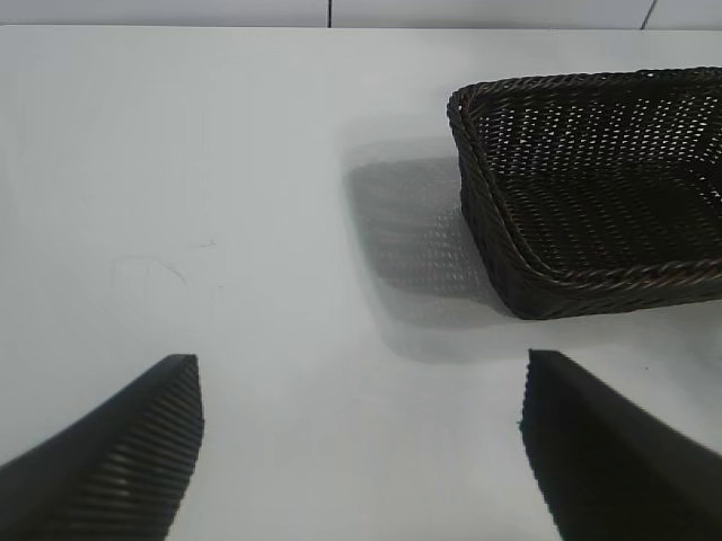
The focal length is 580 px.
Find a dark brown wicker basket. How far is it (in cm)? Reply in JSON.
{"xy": [592, 171], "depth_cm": 52.4}
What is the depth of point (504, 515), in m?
0.34
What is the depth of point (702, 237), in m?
0.48
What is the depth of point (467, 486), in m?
0.35
